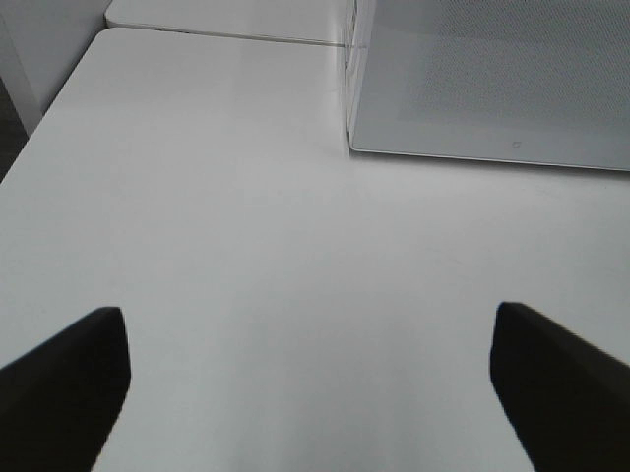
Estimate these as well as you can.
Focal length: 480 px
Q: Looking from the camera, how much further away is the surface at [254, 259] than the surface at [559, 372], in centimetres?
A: approx. 34.5 cm
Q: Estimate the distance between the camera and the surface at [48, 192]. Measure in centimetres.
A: approx. 47.5 cm
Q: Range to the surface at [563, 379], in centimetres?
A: approx. 9.3 cm
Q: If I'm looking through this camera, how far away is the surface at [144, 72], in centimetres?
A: approx. 62.1 cm
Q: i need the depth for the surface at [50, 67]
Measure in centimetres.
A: approx. 57.5 cm
